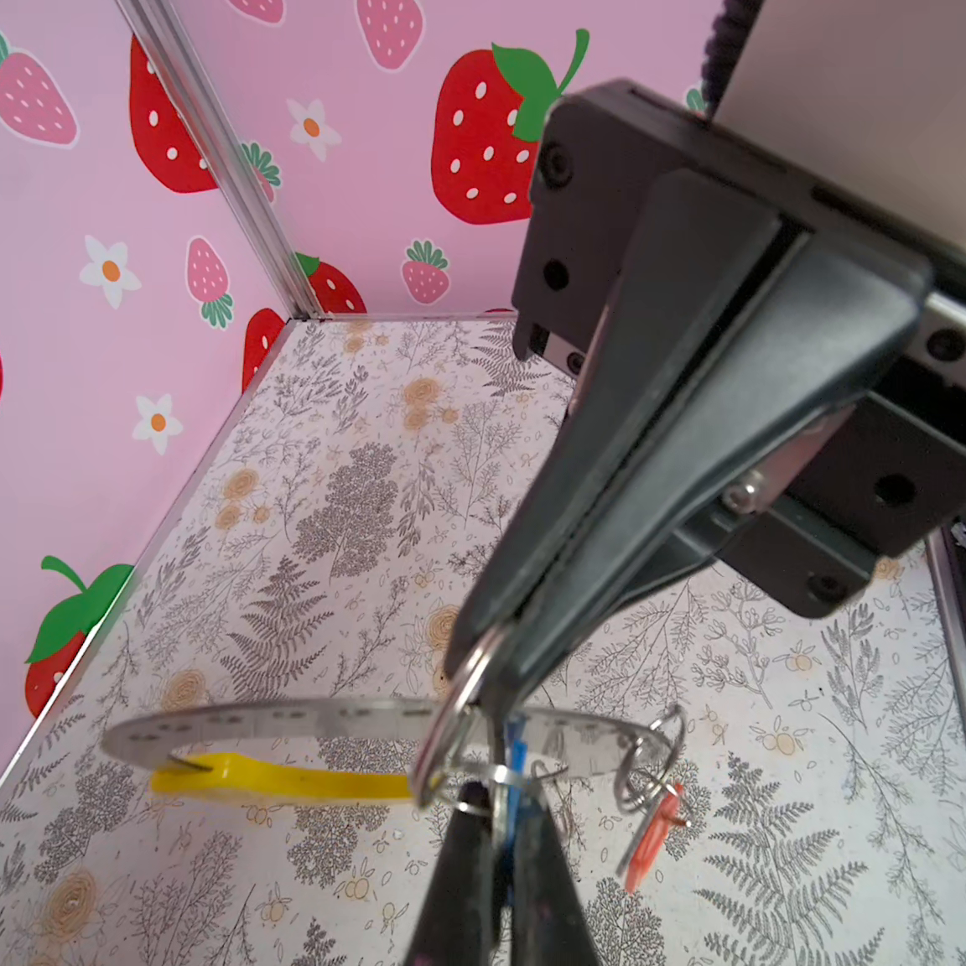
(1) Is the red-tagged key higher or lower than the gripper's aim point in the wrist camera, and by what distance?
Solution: A correction of 10.0 inches down.
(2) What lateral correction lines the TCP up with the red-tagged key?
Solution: Something like 4.2 inches right.
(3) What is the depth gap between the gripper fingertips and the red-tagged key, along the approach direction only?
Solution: 6.7 inches along the approach axis.
